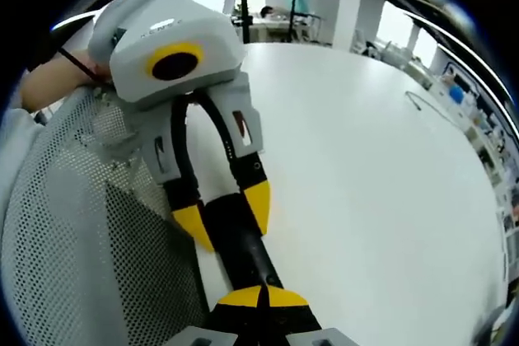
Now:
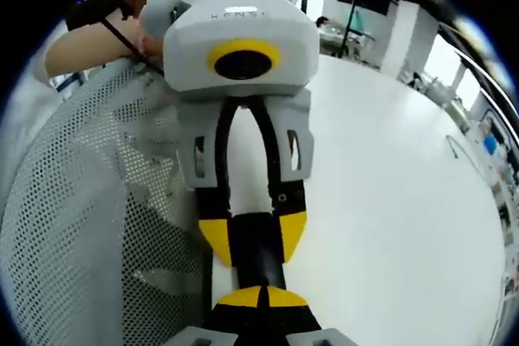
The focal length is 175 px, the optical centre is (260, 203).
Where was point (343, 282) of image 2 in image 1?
[329, 242]
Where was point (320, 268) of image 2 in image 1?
[301, 233]
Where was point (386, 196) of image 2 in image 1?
[353, 154]
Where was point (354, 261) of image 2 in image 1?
[334, 220]
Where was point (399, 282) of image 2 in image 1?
[387, 233]
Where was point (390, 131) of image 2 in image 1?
[346, 97]
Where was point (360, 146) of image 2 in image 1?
[317, 115]
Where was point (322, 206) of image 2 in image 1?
[289, 174]
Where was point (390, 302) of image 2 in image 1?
[385, 254]
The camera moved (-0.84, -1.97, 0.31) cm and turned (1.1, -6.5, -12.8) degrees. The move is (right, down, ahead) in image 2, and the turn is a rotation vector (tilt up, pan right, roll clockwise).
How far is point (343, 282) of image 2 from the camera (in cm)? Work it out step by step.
Same point in image 1: (329, 242)
Lens distortion: too large to triangulate
Estimated depth ≈ 13.7 cm
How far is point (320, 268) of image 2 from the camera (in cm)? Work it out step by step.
Same point in image 1: (301, 233)
Lens distortion: too large to triangulate
Estimated depth ≈ 14.4 cm
